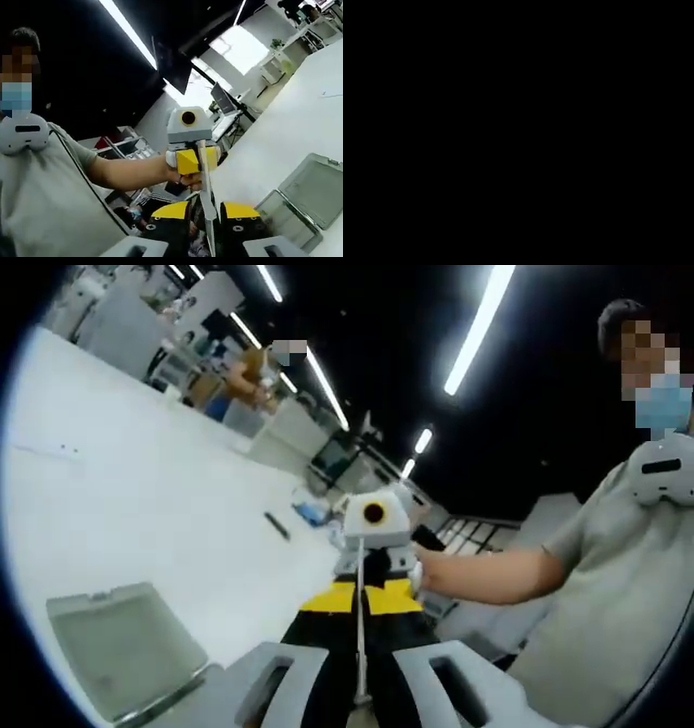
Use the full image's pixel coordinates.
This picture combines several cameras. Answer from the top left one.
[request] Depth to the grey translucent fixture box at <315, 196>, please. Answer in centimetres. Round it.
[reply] 15 centimetres
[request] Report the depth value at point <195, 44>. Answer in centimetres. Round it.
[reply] 391 centimetres
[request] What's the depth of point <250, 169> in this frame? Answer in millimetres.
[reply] 485 millimetres
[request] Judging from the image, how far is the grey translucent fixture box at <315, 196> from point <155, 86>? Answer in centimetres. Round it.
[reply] 450 centimetres
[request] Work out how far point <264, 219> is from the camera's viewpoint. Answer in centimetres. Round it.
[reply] 24 centimetres
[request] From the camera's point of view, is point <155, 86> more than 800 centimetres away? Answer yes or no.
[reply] no
